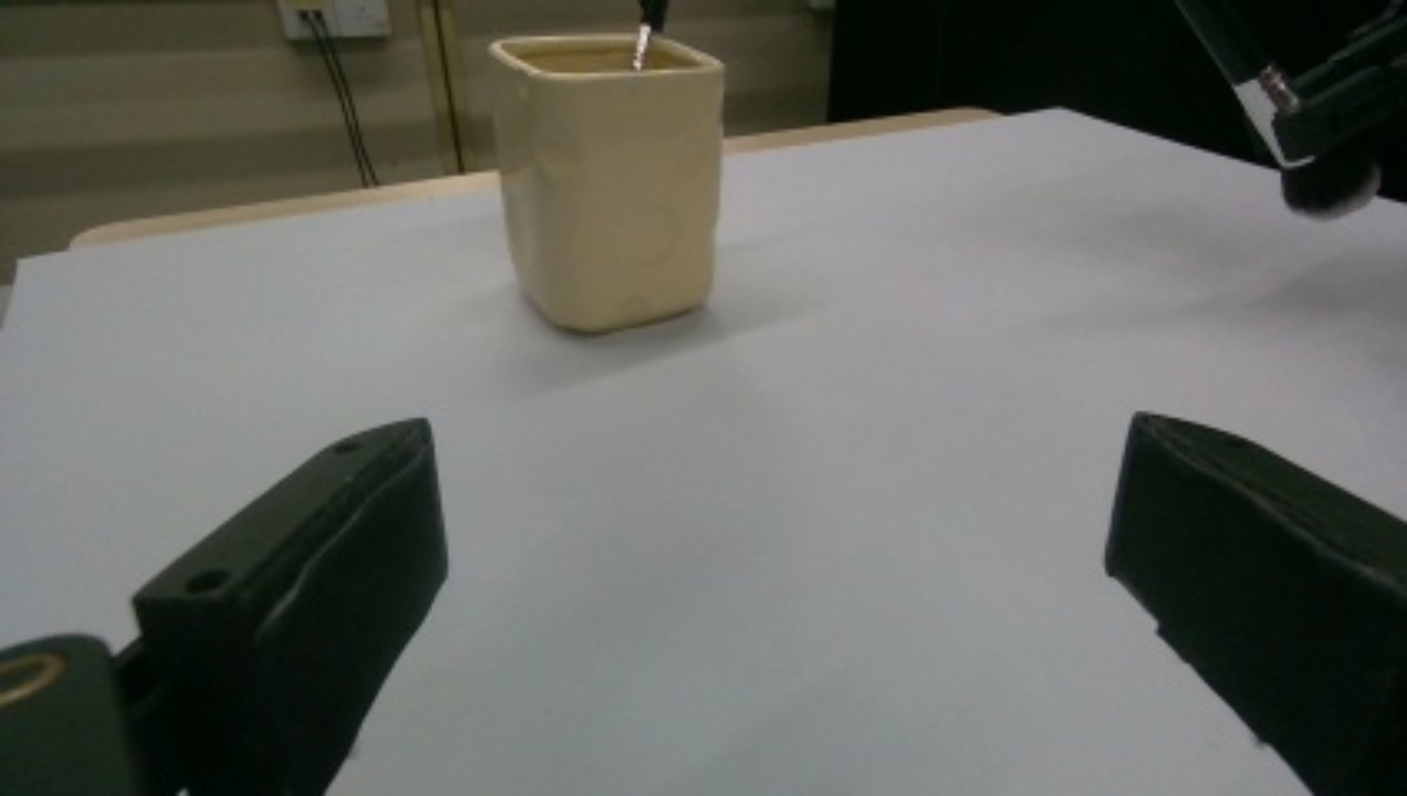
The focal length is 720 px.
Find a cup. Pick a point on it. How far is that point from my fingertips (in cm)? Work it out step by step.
Where the fingertips would meet: at (766, 445), depth ≈ 11.4 cm
Cup: at (608, 127), depth ≈ 26.6 cm
Ahead = object depth − fingertip depth = 26.6 − 11.4 = 15.2 cm
Right of the fingertips ≈ -4.5 cm
Down from the fingertips ≈ -10.7 cm
Straight-line distance = √(ahead² + right² + down²) = √(15.2² + (-4.5)² + (-10.7)²) = 19.1 cm
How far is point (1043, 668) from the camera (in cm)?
19.2
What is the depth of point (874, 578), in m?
0.215
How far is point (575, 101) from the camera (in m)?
0.256
